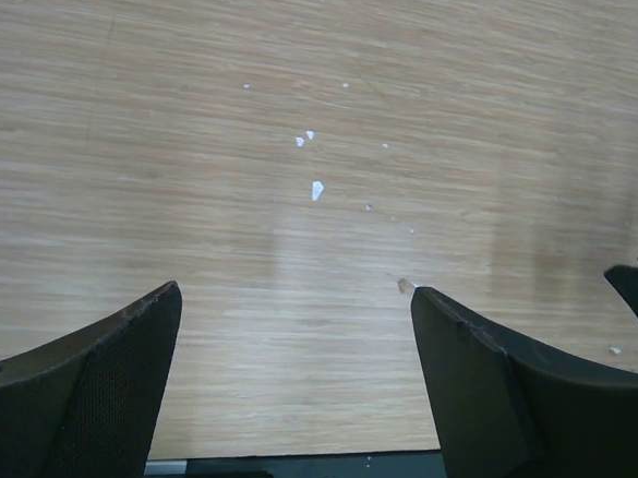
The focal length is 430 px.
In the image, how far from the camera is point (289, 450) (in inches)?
13.95

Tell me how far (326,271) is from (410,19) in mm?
227

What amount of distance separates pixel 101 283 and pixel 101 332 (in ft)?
0.800

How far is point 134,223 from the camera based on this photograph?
31.8cm

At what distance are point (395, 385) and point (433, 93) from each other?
0.258 m

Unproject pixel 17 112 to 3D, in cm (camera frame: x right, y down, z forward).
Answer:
(-21.4, -8.9, 29.6)

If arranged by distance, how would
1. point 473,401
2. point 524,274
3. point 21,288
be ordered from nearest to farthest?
point 473,401
point 21,288
point 524,274

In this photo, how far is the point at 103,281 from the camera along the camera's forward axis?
0.314 meters

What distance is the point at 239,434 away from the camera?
0.344 meters

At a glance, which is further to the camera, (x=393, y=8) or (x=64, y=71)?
(x=393, y=8)

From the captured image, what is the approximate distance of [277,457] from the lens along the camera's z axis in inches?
13.87

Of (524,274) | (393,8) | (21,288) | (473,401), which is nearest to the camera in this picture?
(473,401)

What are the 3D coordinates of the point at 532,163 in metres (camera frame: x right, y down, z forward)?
(0.199, -0.071, 0.401)

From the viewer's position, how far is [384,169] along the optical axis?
36.6cm

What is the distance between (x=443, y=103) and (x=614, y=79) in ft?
0.617

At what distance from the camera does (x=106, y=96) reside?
31.0cm

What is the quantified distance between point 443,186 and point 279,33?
0.187 m

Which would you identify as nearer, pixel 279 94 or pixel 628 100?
pixel 279 94

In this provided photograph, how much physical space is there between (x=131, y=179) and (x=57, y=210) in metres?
0.056

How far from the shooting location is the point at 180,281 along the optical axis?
0.328 meters

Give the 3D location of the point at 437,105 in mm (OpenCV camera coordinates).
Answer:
(104, -117, 375)

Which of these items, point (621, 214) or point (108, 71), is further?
point (621, 214)

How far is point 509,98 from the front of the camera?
393 mm
